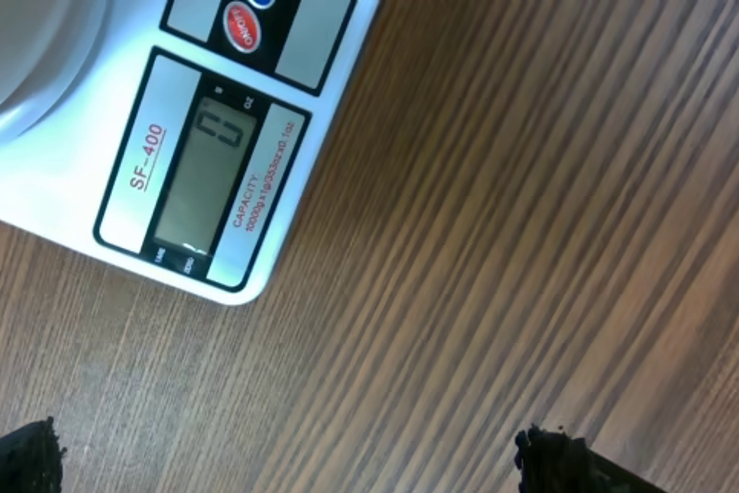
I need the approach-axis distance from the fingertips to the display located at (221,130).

Approximately 9.9 centimetres.

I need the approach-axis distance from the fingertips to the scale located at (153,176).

Approximately 9.4 centimetres.

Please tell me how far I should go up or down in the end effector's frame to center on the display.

Up: 4.3 centimetres.

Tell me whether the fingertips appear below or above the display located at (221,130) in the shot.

Below.

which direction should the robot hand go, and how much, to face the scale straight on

Left: 4.9 centimetres, then up: 2.9 centimetres.

